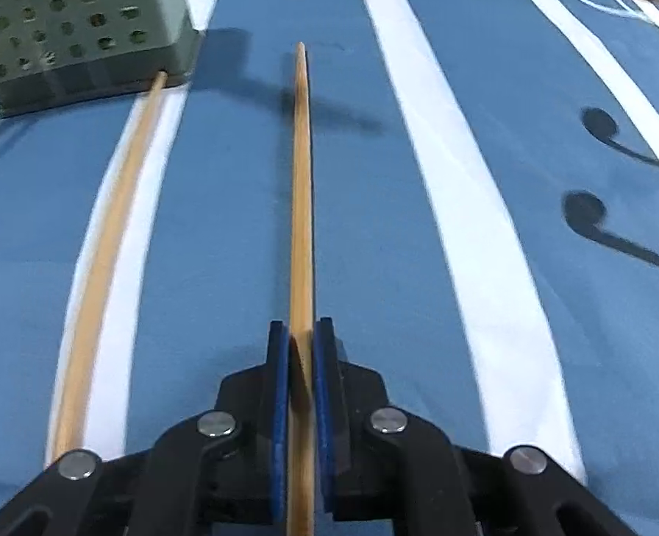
Prompt: Which one is closer to the lens, the spot at (328, 64) or the spot at (495, 468), in this image?
Response: the spot at (495, 468)

Prompt: Checking: how far is the spot at (420, 443) from my camera right now? I need it in cm.
Response: approximately 7.0 centimetres

Prompt: How far away from the viewer does the spot at (307, 419) sit? I need it in cm.
Response: approximately 11.7 centimetres

Prompt: Which one is more in the foreground, the spot at (494, 196) or the spot at (382, 334)?
Response: the spot at (382, 334)

Prompt: How far back from the lens is the spot at (608, 224)? I need it in cm.
Response: approximately 15.5 centimetres

Prompt: Find the distance between the spot at (494, 196) and the spot at (382, 334). I need it in cm.
Response: approximately 7.2 centimetres

Prompt: What's the distance between the spot at (328, 64) and the spot at (420, 443)? I need it in cm.
Response: approximately 19.7 centimetres

